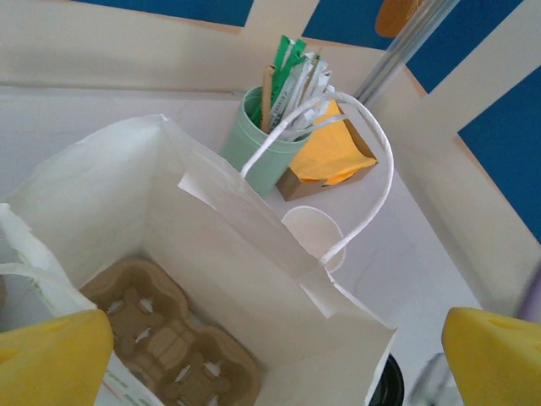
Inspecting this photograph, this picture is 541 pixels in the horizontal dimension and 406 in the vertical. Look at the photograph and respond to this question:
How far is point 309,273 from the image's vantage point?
229 millimetres

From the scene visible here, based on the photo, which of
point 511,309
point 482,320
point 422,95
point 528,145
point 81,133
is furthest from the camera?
point 422,95

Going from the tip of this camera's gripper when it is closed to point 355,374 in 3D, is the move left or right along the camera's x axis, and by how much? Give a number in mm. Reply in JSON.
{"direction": "right", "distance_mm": 52}

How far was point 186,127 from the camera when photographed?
57.5 centimetres

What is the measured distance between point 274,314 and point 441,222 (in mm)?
600

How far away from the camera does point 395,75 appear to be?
80.6 centimetres

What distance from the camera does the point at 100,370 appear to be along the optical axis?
3.55 inches

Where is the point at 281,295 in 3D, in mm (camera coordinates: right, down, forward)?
(8, 78, 280)

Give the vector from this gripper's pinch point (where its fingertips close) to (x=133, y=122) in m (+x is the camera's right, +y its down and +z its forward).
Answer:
(-0.090, -0.086, 0.119)

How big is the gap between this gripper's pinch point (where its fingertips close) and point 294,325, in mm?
211

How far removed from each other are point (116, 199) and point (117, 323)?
0.612 feet

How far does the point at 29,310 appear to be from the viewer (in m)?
0.351

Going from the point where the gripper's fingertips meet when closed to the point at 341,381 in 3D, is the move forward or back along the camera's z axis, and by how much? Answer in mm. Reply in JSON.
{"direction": "forward", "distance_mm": 130}

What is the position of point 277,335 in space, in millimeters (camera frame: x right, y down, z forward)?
(6, 129, 323)

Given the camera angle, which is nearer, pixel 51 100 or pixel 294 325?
pixel 294 325

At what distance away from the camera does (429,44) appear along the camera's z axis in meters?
0.725

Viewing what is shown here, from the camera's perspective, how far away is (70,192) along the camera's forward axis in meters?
0.208

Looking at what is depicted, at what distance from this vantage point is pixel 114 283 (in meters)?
0.362

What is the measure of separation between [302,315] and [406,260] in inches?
16.44

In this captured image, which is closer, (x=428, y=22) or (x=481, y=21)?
(x=481, y=21)

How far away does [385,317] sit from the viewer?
537 millimetres

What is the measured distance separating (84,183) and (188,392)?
27.4 cm

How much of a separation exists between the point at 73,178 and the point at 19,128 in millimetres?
348

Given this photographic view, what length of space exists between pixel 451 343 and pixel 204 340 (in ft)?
1.088

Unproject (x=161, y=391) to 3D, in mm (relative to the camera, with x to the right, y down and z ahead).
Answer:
(-117, 201, 352)

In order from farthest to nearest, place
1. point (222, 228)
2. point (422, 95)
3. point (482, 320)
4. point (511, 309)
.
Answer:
point (422, 95) > point (511, 309) > point (222, 228) > point (482, 320)

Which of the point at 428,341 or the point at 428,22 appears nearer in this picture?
the point at 428,341
